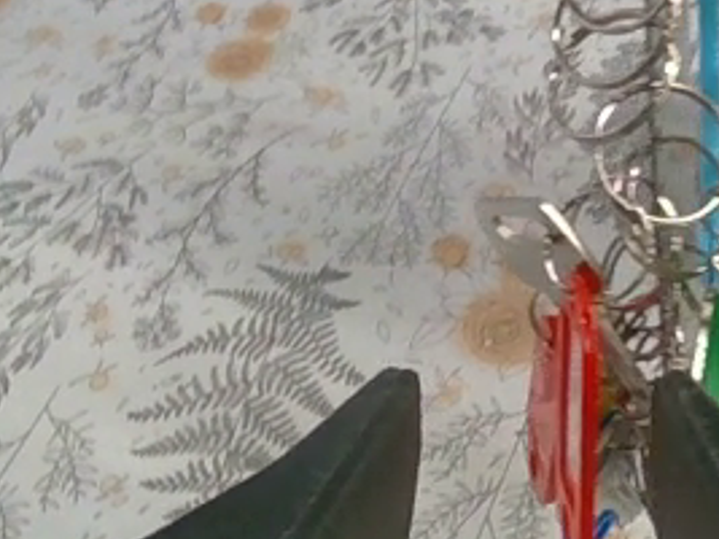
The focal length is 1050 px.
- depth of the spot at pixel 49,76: 0.674 m
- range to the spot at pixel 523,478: 0.432 m
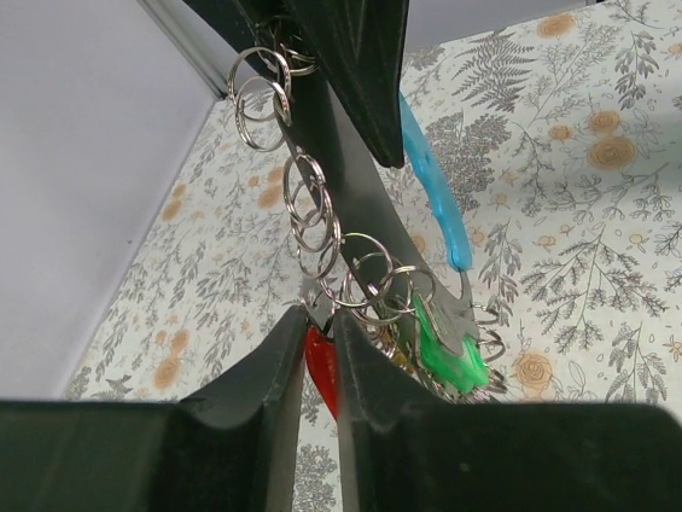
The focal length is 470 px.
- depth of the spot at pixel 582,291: 0.385 m
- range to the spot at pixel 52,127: 0.653 m
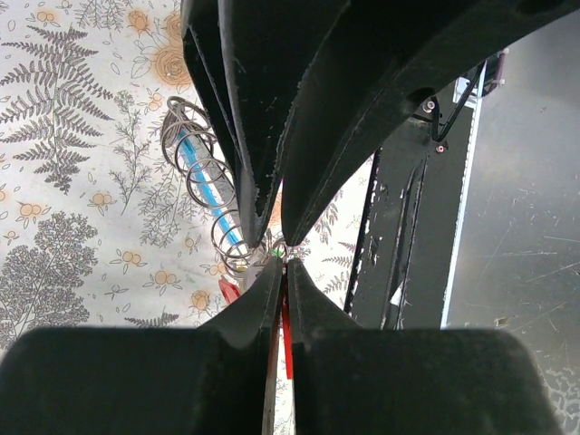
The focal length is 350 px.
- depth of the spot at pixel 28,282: 0.313 m
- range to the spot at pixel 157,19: 0.356 m
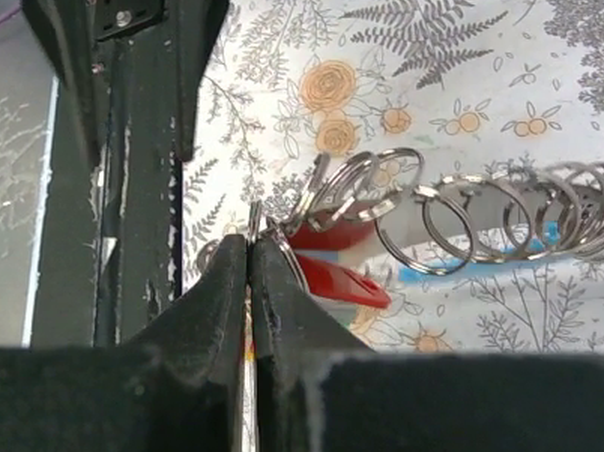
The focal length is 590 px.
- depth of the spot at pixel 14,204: 0.470 m
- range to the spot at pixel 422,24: 0.384 m
